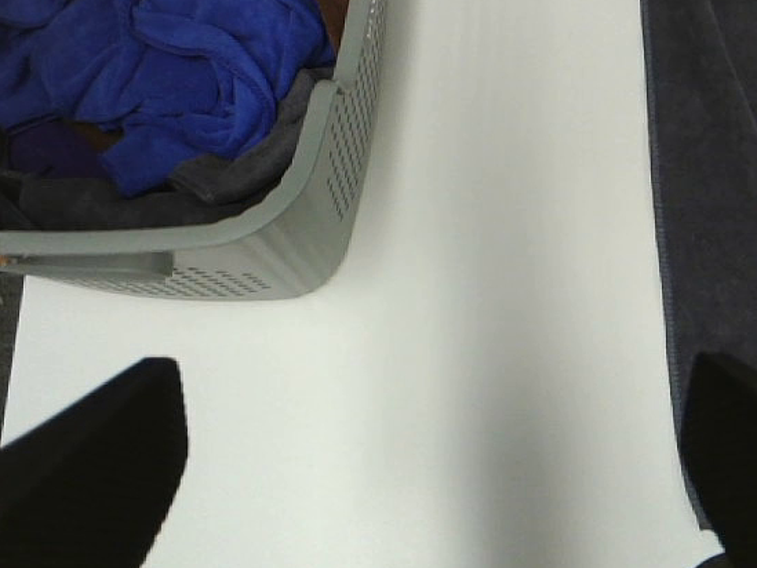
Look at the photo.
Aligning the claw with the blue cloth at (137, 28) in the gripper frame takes 185 mm to the left and 34 mm up.
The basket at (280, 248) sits 196 mm from the gripper's fingertips.
